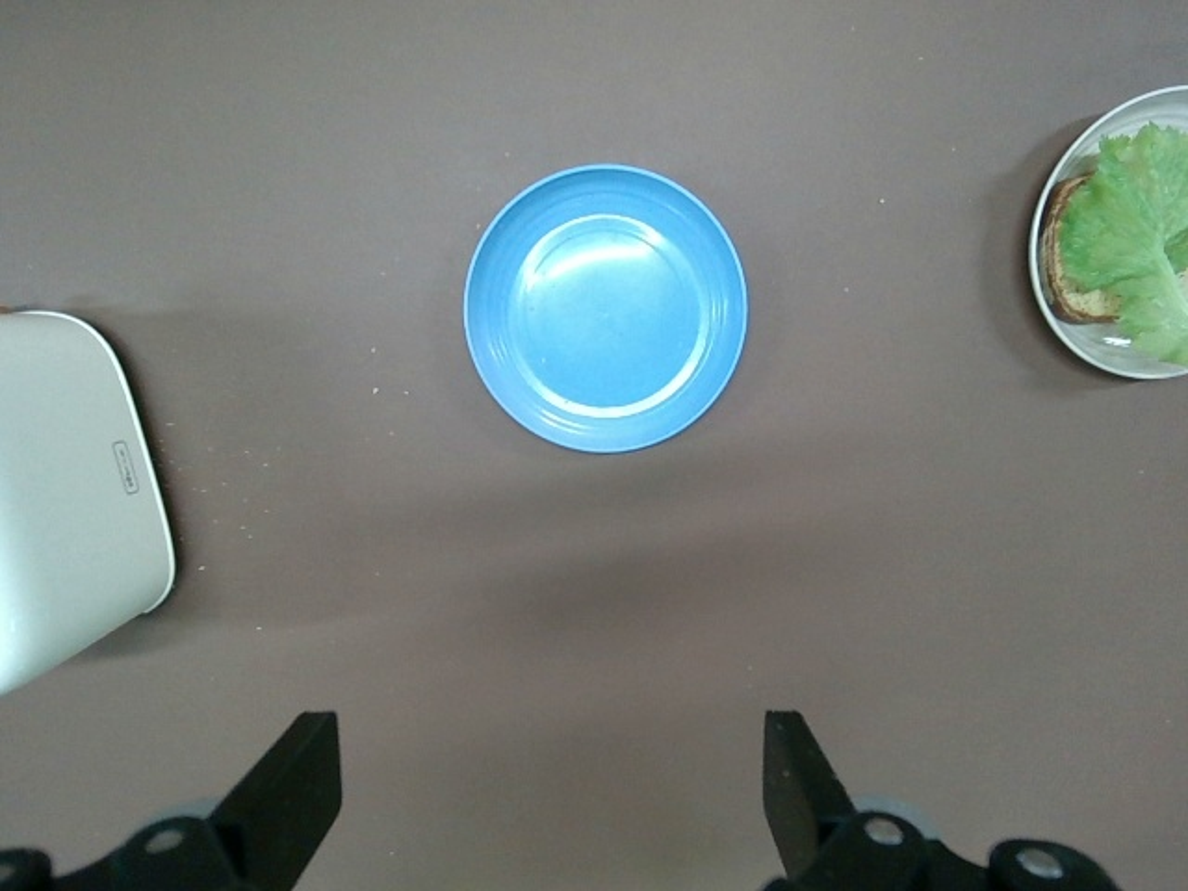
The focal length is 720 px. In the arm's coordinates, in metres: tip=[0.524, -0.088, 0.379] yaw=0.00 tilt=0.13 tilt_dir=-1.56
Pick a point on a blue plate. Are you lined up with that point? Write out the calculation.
Blue plate: at (604, 310)
Going straight down, the gripper lands at: (584, 430)
Error right in the image ~ 0.016 m
Error up in the image ~ 0.086 m
Image right, in the arm's axes = (cos(yaw), sin(yaw)) = (cos(0.00), sin(0.00)) = (1.000, 0.000)
Image up, in the arm's axes = (-sin(yaw), cos(yaw)) = (0.000, 1.000)
Move = error right * image right + error up * image up = 0.016 * (1.000, 0.000) + 0.086 * (0.000, 1.000) = (0.016, 0.086) m
Target = tip + move = (0.524, -0.088) + (0.016, 0.086) = (0.540, -0.002) m
Distance to move = sqrt(0.016**2 + 0.086**2) = 0.087 m
Lined up (within 0.02 m)? 0.087 >= 0.02, so no
